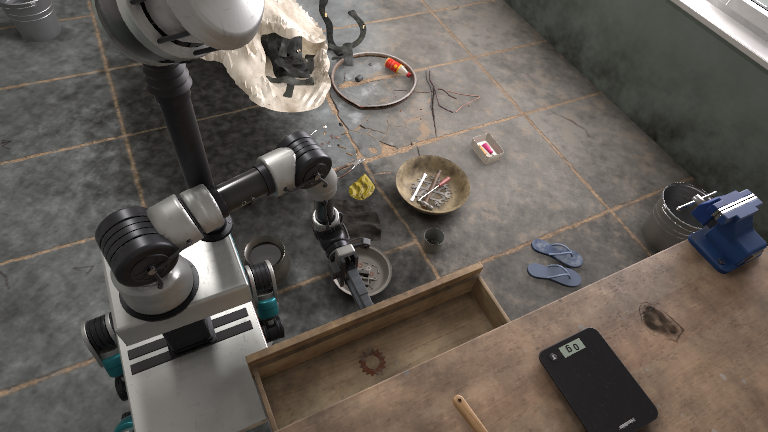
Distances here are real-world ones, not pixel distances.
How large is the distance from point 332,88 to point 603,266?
1.786 m

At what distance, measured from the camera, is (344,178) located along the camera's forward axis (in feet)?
8.099

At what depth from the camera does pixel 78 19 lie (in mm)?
3005

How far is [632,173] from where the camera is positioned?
2720 millimetres

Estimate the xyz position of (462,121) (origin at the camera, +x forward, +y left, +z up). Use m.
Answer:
(2.826, -0.461, 0.555)

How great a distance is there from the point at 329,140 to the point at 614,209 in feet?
5.129

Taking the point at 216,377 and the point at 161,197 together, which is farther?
the point at 161,197

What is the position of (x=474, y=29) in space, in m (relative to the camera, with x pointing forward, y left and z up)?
(3.420, -0.644, 1.327)

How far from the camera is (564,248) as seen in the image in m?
2.335

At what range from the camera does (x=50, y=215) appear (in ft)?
7.069

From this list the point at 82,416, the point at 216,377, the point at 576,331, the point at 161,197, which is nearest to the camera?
the point at 576,331

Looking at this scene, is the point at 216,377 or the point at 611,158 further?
the point at 611,158

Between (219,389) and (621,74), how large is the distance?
288.4 cm

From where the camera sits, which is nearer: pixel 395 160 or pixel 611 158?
pixel 395 160

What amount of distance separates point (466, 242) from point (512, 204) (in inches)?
14.57

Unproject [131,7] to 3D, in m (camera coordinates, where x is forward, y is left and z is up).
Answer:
(0.592, 0.311, 0.257)

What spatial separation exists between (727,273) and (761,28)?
171.0cm

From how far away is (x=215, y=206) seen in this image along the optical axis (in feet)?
2.962

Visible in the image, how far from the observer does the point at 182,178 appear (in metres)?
2.357

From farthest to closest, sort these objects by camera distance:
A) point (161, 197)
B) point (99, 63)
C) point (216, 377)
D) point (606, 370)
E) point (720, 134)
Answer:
1. point (99, 63)
2. point (720, 134)
3. point (161, 197)
4. point (216, 377)
5. point (606, 370)

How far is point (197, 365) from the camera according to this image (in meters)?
1.267

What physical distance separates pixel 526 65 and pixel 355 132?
4.460ft

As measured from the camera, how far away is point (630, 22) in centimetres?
281.1
